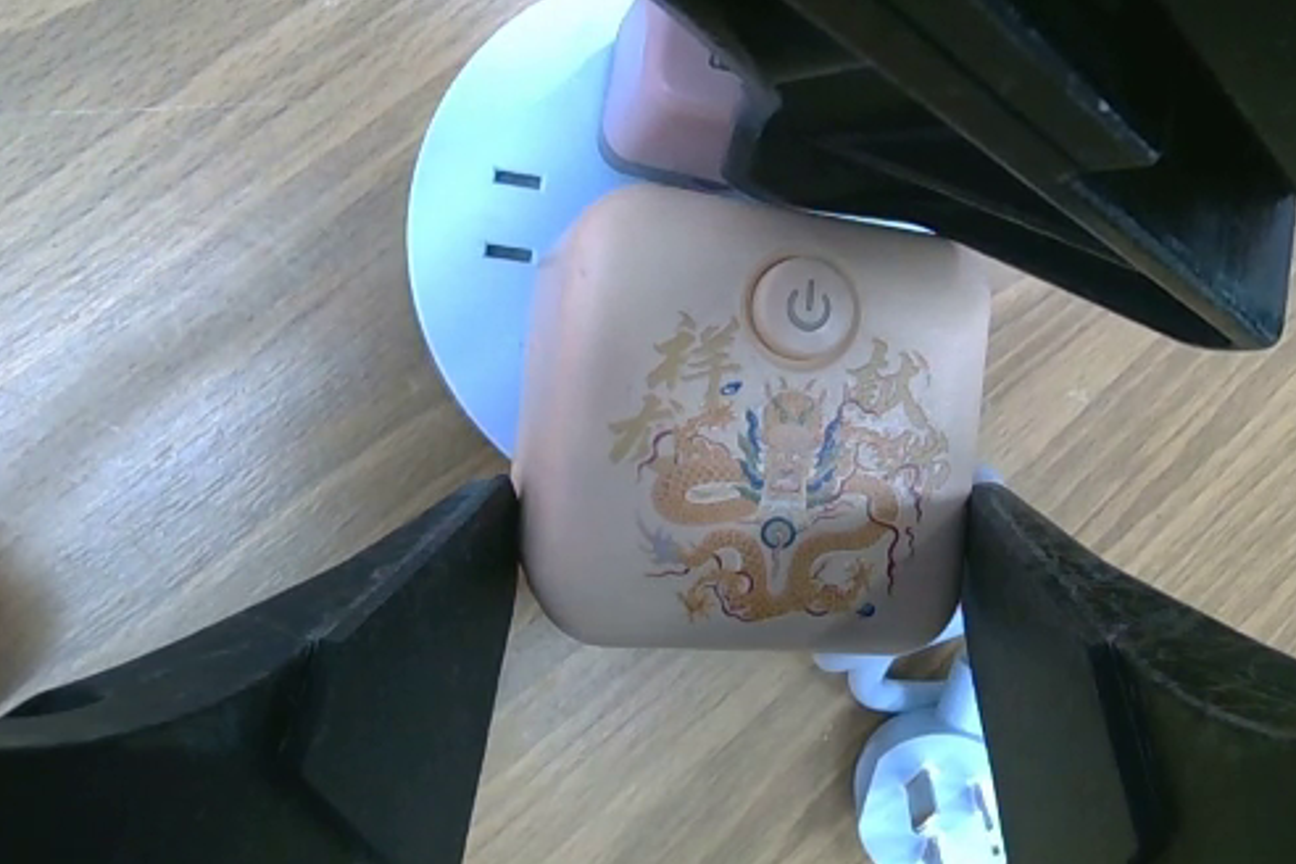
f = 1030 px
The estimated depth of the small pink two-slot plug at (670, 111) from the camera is 14 cm.
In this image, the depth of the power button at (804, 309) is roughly 13 cm.
